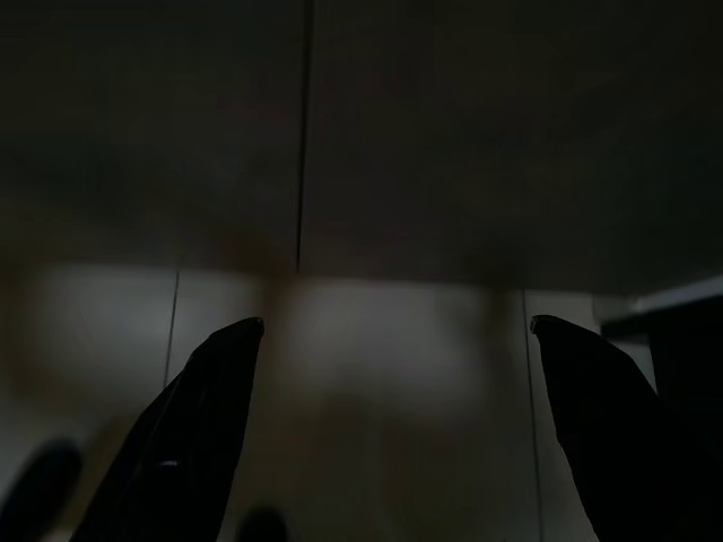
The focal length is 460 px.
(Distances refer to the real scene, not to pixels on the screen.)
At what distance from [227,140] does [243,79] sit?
6.7 cm

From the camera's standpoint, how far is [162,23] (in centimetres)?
21.6

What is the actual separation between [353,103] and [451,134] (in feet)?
0.239

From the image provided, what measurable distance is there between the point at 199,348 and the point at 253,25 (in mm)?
182

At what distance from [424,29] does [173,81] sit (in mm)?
141

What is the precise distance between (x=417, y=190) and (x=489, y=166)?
0.065m

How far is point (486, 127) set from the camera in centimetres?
29.8

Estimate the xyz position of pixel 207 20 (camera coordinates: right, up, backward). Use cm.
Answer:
(-7.4, 11.3, -21.5)

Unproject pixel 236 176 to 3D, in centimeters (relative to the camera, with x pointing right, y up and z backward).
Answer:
(-10.2, 6.8, -36.9)

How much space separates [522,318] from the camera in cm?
75.4

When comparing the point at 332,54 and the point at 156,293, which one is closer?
the point at 332,54

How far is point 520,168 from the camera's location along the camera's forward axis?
34.9 cm

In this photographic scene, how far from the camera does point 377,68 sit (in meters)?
0.247

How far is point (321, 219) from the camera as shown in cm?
45.5

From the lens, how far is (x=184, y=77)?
25.1cm

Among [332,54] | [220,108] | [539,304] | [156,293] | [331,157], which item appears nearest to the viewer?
[332,54]

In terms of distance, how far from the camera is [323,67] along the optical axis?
0.809 feet

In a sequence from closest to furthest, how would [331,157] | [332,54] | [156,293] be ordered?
[332,54], [331,157], [156,293]

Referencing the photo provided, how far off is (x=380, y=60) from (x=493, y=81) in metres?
0.066

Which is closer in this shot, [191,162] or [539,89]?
[539,89]

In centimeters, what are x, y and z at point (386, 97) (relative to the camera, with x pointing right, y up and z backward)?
(1.4, 9.6, -27.0)

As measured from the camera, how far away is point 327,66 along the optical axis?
0.246 meters

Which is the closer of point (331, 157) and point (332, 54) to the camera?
point (332, 54)
